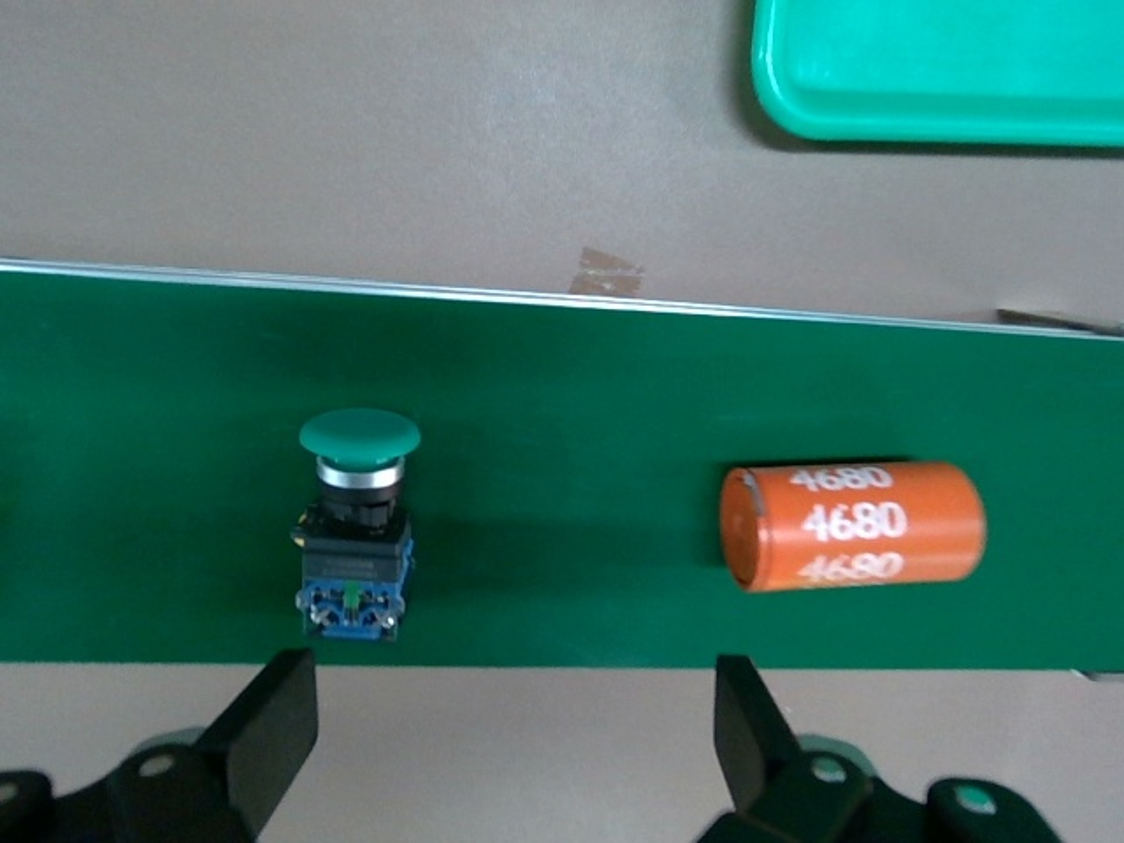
- the orange cylinder longest dimension: 9.5 cm.
- required jaw opening for the orange cylinder: 4.3 cm.
- the orange cylinder depth: 23.5 cm.
